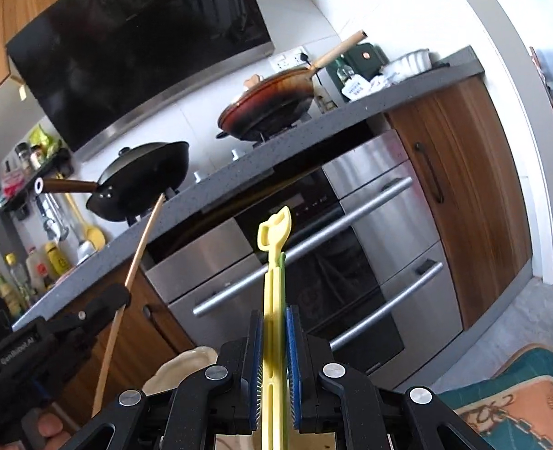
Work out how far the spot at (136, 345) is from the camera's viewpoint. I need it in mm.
about 491 millimeters

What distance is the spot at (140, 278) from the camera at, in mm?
about 488 millimeters

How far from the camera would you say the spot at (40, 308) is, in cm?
about 42 centimeters

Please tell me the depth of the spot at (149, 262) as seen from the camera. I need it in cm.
about 52 centimeters

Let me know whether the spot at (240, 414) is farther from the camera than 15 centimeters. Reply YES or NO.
NO

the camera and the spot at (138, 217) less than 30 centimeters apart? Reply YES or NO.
NO

